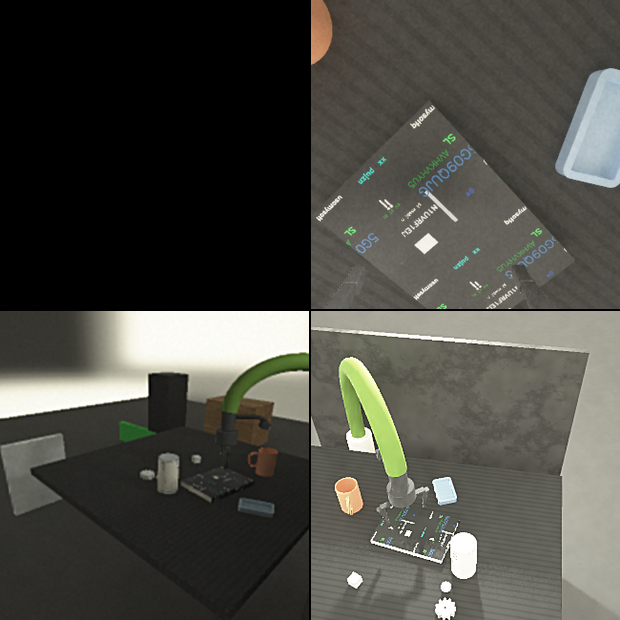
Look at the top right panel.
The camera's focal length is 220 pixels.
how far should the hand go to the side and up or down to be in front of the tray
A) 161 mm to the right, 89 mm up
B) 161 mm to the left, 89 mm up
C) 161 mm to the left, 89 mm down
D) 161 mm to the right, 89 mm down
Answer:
A
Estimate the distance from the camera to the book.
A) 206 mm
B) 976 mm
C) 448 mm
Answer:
A
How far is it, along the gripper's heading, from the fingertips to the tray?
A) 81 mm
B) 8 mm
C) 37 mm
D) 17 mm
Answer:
A
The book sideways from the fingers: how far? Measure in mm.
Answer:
4 mm to the right
